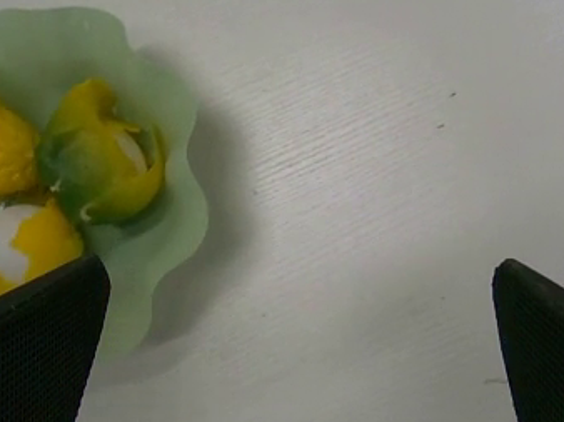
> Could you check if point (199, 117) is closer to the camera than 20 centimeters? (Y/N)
N.
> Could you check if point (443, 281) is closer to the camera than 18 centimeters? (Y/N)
N.
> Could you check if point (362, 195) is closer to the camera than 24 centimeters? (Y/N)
N.
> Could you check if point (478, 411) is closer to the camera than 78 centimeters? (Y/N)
Y.
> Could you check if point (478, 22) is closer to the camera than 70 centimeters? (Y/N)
Y.
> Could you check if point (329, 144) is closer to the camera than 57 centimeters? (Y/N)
Y.
